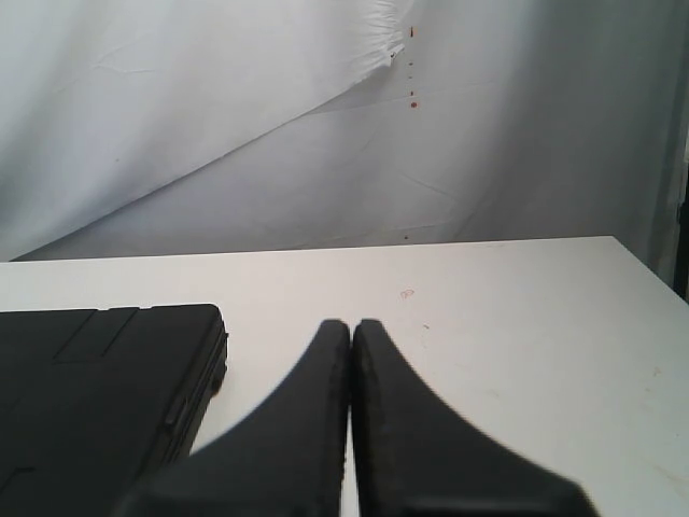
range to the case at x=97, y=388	37.7 cm
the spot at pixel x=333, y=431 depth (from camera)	7.1 cm
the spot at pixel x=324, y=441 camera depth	6.8 cm
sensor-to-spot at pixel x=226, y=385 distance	46.8 cm
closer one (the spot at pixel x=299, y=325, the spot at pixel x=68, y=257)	The spot at pixel x=299, y=325
